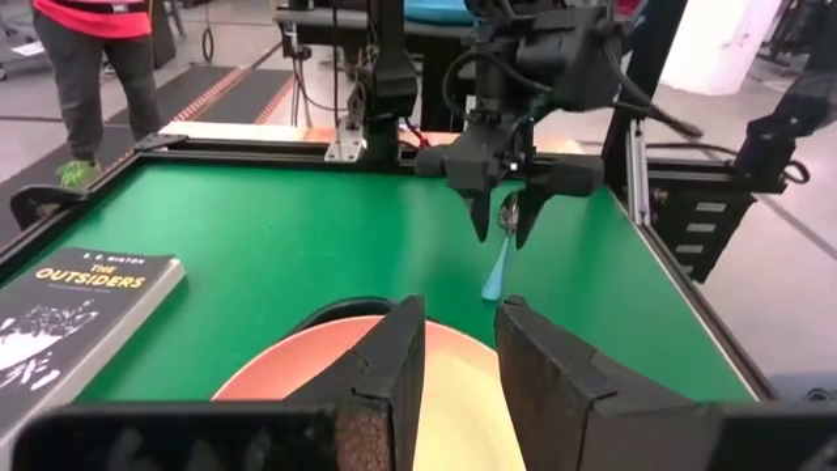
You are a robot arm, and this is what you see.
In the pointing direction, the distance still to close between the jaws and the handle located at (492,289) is 0.33 m.
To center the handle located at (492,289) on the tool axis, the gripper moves 0.07 m right and 0.16 m down.
